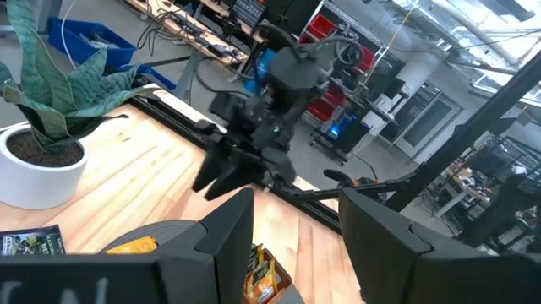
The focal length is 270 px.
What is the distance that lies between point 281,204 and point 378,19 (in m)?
4.727

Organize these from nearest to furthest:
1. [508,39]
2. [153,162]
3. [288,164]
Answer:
1. [288,164]
2. [153,162]
3. [508,39]

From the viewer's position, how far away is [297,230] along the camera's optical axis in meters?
0.674

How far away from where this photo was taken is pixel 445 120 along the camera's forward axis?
15.701ft

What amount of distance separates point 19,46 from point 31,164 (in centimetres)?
249.1

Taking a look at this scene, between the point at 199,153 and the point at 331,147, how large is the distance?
3663 millimetres

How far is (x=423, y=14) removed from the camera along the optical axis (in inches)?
170.89

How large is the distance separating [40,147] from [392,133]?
17.550 ft

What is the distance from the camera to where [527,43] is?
3763 mm

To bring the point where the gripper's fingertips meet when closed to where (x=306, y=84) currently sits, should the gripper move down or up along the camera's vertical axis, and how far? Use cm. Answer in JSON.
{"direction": "up", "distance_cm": 10.8}

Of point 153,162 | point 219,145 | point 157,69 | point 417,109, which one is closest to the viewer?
point 219,145

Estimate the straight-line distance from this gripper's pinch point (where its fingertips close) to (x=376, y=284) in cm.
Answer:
4.2

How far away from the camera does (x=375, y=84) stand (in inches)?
164.02

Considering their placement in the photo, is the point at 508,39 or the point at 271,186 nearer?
the point at 271,186

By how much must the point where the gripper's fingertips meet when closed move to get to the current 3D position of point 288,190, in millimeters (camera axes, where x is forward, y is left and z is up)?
(648, -34, -80)

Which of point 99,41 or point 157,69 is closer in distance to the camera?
point 99,41

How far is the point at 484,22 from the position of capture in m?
3.886

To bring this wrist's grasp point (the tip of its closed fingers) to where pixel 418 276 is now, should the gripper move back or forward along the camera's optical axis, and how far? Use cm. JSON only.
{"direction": "back", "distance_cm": 5.2}

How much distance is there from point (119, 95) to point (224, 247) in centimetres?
33.2

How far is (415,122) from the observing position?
490.7 centimetres

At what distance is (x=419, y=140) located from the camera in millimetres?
4976

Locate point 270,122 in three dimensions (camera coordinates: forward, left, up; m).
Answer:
(0.382, 0.003, 0.044)

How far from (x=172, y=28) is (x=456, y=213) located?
198.54 inches

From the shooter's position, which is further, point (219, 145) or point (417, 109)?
point (417, 109)

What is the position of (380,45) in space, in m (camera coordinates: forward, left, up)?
(4.464, -1.774, 1.796)

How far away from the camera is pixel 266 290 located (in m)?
0.409

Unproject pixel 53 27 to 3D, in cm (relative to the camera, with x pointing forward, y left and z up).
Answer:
(223.6, 180.9, 105.0)
